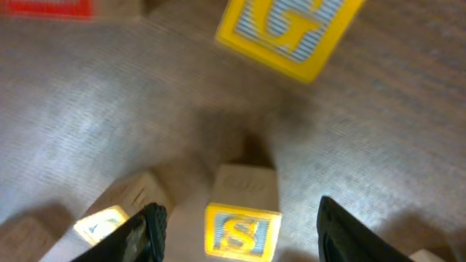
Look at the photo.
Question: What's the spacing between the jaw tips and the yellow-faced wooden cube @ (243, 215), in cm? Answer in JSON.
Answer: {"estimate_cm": 0.5}

